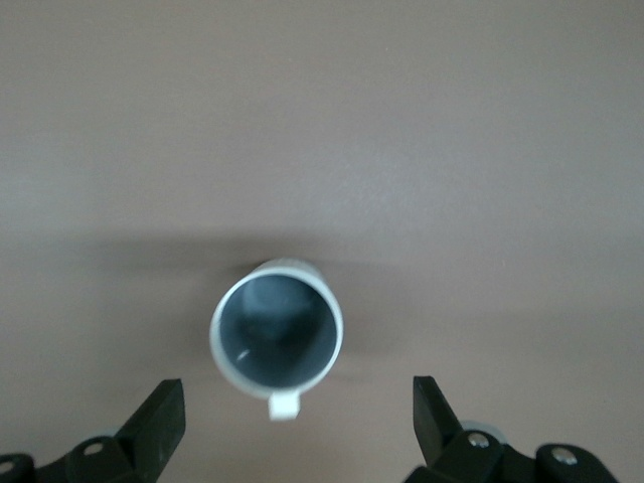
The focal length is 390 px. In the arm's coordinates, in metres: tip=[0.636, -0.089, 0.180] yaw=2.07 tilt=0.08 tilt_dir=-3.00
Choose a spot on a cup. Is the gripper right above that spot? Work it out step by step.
Cup: at (276, 327)
Going straight down, the gripper lands at: (304, 303)
Gap right in the picture ≈ -0.025 m
Gap up in the picture ≈ -0.021 m
Picture right, in the arm's axes = (cos(yaw), sin(yaw)) = (cos(2.07), sin(2.07)) = (-0.479, 0.878)
Picture up, in the arm's axes = (-sin(yaw), cos(yaw)) = (-0.878, -0.479)
Move = gap right × picture right + gap up × picture up = -0.025 × (-0.479, 0.878) + (-0.021) × (-0.878, -0.479) = (0.030, -0.012) m
Goal = tip + move = (0.636, -0.089) + (0.030, -0.012) = (0.666, -0.101) m
Length of the move = √(0.030² + (-0.012)²) = 0.032 m
Lined up (within 0.02 m)? 0.032 ≥ 0.02, so no
